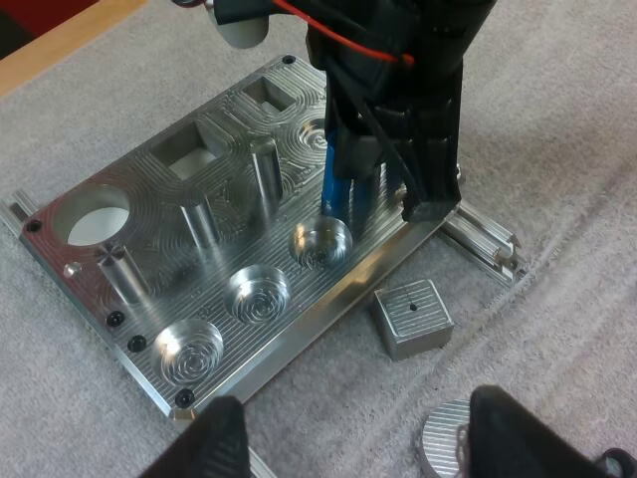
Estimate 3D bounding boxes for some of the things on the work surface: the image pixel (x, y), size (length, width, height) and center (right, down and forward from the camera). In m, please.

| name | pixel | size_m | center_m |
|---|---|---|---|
| metal cube | [412, 319] | [0.042, 0.041, 0.029] | [0.059, 0.055, 0.393] |

